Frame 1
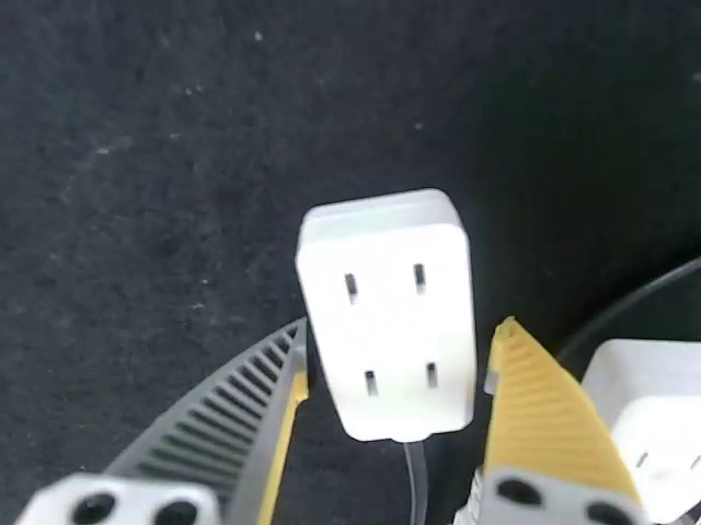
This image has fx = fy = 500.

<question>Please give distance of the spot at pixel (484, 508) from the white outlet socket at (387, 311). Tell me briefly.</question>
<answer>0.032m or so.</answer>
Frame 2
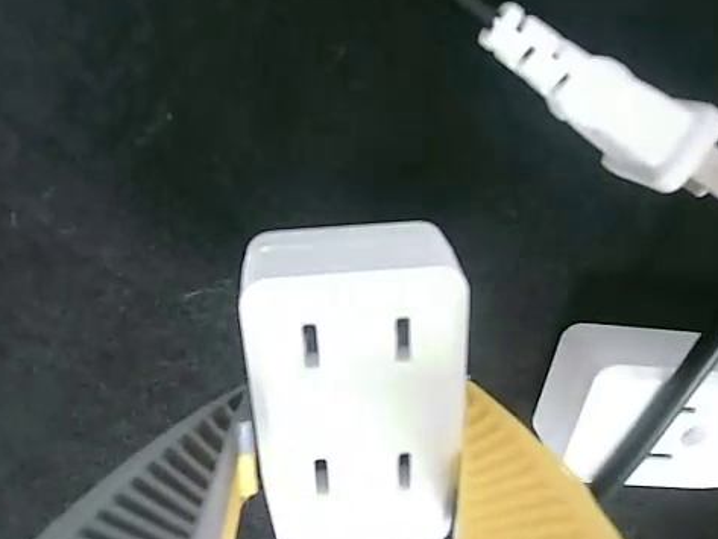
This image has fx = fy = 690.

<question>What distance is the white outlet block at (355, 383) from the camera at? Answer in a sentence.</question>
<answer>It's 0.100m away.</answer>
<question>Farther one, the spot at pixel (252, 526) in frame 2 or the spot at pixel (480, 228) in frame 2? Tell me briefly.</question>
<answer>Probably the spot at pixel (252, 526) in frame 2.</answer>
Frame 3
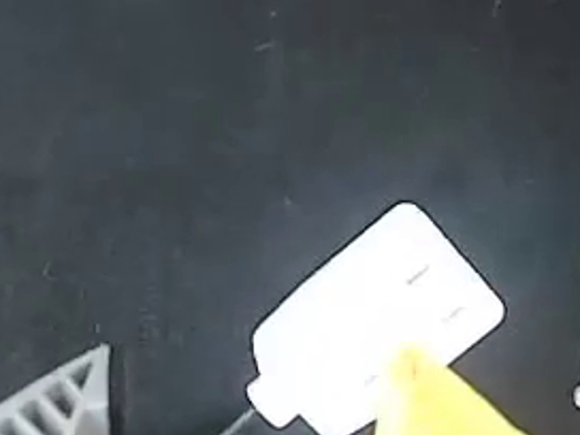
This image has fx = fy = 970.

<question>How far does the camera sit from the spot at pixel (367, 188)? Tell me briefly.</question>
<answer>Around 0.218m.</answer>
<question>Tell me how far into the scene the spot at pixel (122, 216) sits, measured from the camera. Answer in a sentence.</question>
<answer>The camera is 0.214m from the spot at pixel (122, 216).</answer>
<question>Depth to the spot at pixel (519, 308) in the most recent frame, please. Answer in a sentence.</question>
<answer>I'd say 0.230m.</answer>
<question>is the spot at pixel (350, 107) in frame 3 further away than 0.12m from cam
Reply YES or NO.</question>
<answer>YES</answer>
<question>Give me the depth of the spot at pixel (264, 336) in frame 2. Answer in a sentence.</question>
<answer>It's about 0.096m away.</answer>
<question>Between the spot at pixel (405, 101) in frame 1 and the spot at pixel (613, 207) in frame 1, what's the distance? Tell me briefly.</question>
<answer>Looks like 0.043m.</answer>
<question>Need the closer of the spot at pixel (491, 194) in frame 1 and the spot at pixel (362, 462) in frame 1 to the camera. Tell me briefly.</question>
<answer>Closer: the spot at pixel (491, 194) in frame 1</answer>
